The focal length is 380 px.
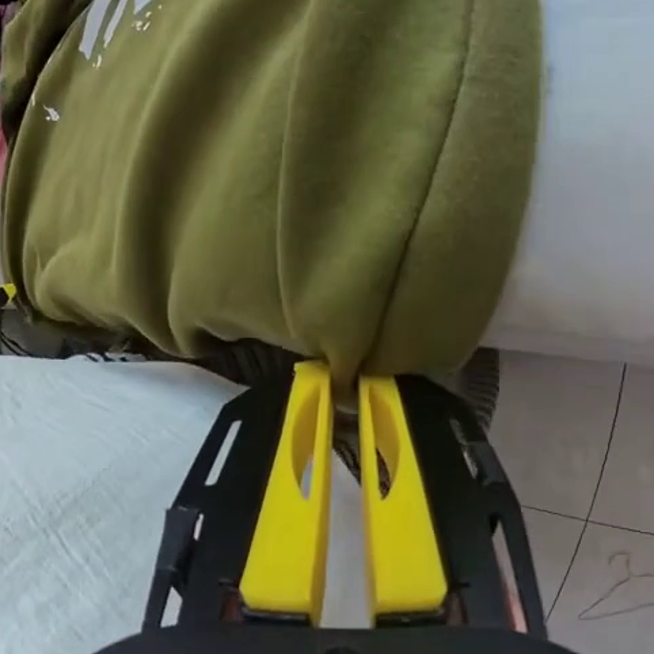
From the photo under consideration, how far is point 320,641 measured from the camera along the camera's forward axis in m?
0.042

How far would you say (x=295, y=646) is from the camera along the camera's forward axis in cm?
4.1

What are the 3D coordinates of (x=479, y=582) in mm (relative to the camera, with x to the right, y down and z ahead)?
(28, 45, 55)

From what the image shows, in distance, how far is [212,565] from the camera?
0.059 m

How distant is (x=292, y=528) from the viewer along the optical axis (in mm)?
66

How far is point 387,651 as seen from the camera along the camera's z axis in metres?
0.040

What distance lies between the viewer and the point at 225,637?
0.138ft

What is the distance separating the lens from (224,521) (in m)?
0.068

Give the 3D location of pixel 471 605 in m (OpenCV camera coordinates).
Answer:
(0.025, 0.047, 0.051)

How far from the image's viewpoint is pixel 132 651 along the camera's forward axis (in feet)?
0.126

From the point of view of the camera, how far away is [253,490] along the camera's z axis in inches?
2.93
